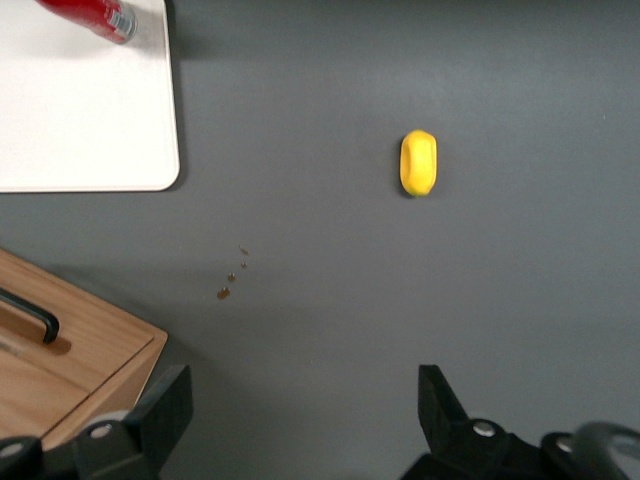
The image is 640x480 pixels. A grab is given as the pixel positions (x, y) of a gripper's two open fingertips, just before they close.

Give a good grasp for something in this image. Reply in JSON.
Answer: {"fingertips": [[393, 165], [439, 162]]}

